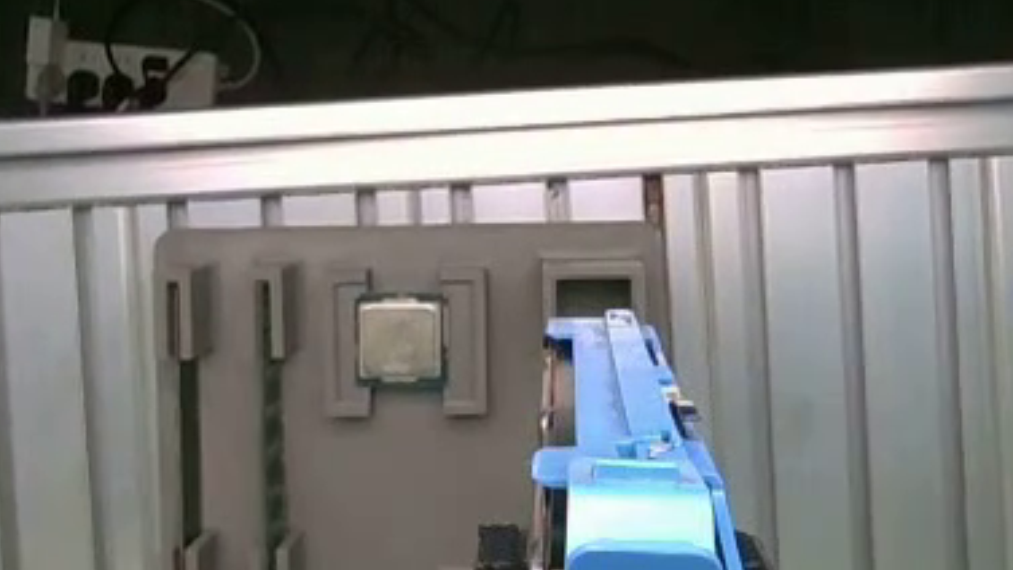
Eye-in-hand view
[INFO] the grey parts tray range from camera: 43.6 centimeters
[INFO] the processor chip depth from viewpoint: 42.5 centimeters
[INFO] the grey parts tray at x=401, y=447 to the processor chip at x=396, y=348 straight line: 4.4 centimeters
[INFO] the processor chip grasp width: 3.4 centimeters
